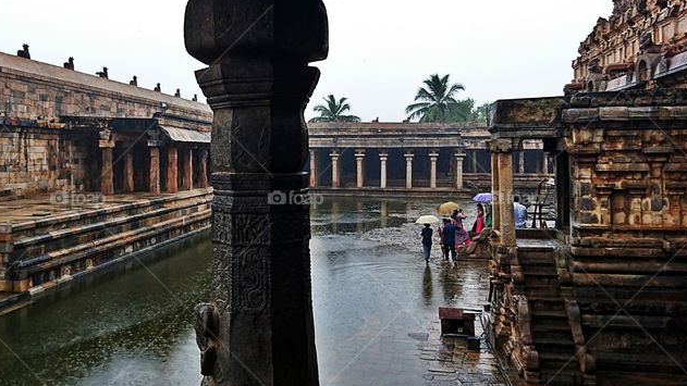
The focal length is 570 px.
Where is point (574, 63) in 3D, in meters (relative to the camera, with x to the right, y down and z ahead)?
(8.51, -4.86, 22.41)

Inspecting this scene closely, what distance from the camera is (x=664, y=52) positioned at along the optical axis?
11.1 m

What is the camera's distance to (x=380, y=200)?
3134cm

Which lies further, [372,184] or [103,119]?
[372,184]

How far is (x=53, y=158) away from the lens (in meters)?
17.8

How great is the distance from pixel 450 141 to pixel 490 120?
25.8 metres

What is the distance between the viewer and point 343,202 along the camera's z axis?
30.1 meters

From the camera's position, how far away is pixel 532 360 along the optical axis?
709 centimetres

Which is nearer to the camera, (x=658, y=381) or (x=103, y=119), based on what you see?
(x=658, y=381)

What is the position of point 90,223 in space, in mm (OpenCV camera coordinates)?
(-6228, 762, 13570)

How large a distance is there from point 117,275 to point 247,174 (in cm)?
1180

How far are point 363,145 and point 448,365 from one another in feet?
91.1

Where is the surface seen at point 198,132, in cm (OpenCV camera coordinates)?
(-614, -258, 2367)

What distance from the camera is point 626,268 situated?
26.9 ft

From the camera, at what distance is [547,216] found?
16251mm

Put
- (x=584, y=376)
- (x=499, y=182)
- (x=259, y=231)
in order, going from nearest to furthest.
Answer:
(x=259, y=231), (x=584, y=376), (x=499, y=182)

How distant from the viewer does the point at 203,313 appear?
8.48ft

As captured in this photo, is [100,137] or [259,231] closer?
[259,231]

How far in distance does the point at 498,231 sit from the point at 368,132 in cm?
2630

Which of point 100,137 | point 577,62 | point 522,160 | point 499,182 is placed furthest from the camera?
point 522,160

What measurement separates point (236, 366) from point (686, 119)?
743 cm

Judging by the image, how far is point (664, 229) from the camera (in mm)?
8195

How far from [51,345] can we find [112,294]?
124 inches
